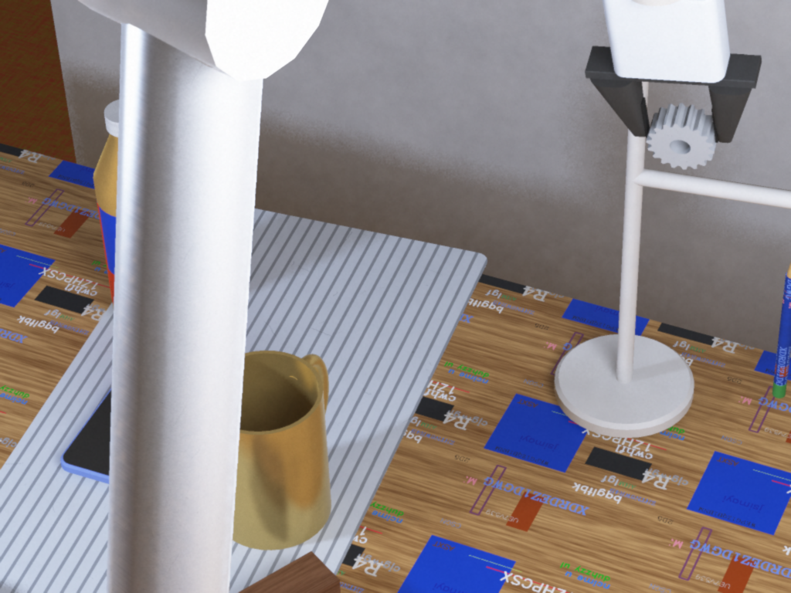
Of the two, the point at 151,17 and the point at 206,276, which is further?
the point at 206,276

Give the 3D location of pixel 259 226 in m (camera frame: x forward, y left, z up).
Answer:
(1.772, 0.110, 0.056)

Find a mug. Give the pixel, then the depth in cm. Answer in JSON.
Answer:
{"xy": [284, 456], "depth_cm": 145.0}

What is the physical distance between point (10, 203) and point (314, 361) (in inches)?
16.18

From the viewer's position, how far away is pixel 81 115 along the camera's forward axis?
2275 millimetres

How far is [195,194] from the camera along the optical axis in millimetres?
879

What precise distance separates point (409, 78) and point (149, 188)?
1.187m

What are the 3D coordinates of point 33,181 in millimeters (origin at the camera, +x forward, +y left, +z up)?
(1826, 301, 96)

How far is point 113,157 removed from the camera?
5.202 ft

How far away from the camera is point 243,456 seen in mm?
1449

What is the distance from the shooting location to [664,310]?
6.877 ft

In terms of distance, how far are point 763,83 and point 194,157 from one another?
3.593ft

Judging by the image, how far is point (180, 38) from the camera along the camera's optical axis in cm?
82.8

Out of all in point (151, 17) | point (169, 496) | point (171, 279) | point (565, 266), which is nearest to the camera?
point (151, 17)

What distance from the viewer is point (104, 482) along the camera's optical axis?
1557 millimetres

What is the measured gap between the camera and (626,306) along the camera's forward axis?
5.088 feet

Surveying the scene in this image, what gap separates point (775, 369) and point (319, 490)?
0.332 metres

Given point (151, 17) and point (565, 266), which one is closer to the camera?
point (151, 17)
